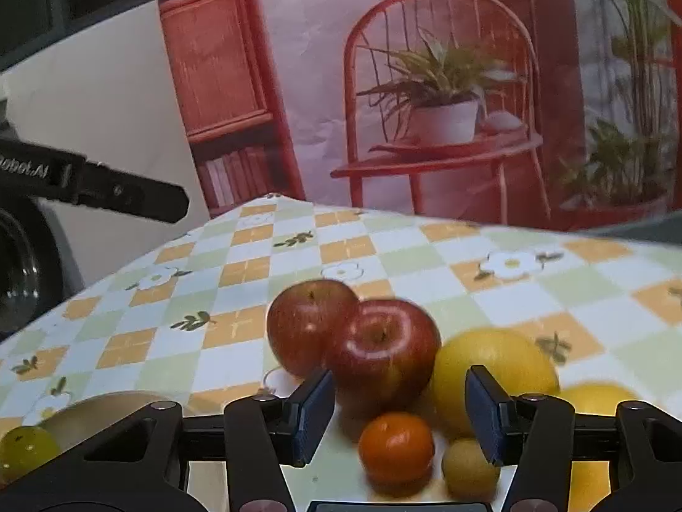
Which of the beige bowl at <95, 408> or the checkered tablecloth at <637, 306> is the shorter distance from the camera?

beige bowl

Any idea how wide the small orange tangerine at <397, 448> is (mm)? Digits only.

34

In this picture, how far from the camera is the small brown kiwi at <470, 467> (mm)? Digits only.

184

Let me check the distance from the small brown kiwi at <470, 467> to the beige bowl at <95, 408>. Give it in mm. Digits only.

237

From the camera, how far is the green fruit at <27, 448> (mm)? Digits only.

186

